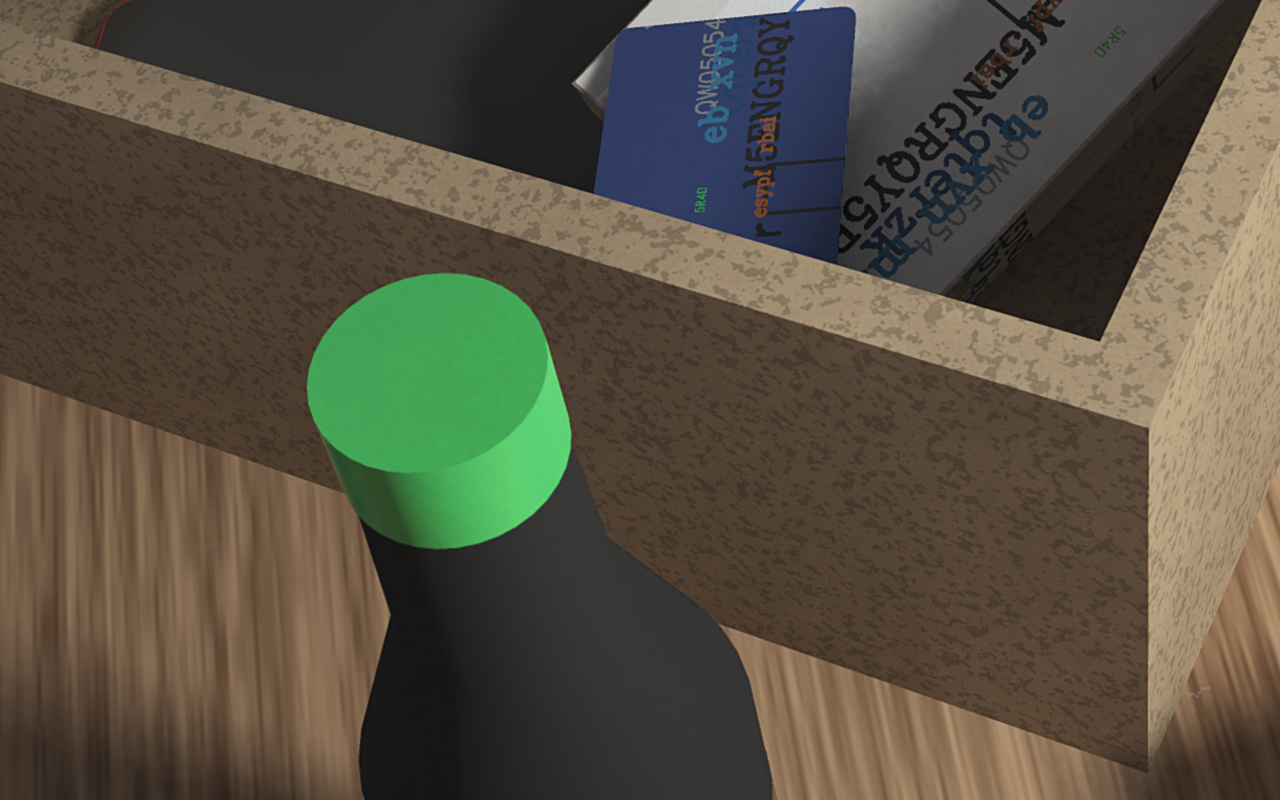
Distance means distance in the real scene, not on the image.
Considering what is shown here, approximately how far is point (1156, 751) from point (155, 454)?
0.764 ft

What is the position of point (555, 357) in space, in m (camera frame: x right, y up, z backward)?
(-0.016, 0.008, -0.526)

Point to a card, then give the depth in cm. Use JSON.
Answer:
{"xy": [735, 125], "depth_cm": 59.7}

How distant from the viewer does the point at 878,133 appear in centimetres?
60.3

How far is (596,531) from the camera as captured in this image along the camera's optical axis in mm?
370

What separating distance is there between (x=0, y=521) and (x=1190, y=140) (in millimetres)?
282

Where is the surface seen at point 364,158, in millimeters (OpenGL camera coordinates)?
(-50, 44, -514)

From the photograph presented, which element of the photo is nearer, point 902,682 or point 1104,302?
point 902,682

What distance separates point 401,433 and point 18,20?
0.412 metres

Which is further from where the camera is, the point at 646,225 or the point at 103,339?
the point at 103,339

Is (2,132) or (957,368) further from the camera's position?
(2,132)

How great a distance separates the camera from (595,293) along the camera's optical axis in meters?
0.501

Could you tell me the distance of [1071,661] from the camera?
1.737ft

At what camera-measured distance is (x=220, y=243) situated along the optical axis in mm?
551

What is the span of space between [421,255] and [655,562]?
0.094 meters

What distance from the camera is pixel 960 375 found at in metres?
0.468

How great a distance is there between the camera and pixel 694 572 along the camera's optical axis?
572 mm

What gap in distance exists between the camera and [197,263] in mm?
562
